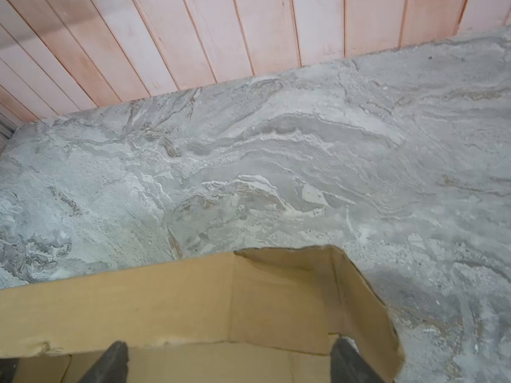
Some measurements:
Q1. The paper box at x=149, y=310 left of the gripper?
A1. Yes

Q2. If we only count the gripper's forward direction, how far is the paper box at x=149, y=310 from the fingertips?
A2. 4.9 cm

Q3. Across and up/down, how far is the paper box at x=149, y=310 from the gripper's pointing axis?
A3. Left 4.0 cm and down 3.4 cm

